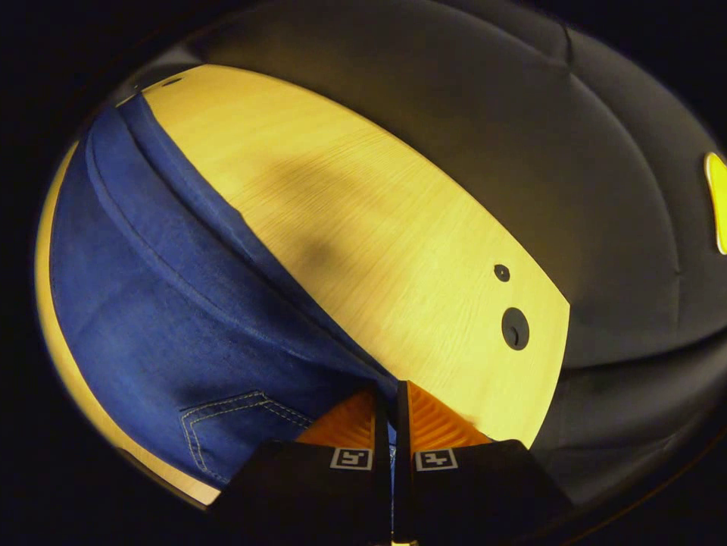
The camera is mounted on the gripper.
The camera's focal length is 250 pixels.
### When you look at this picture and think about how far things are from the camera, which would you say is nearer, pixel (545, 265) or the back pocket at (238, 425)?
back pocket at (238, 425)

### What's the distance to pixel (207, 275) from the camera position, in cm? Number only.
13.5

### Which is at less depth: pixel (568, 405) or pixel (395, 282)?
pixel (395, 282)

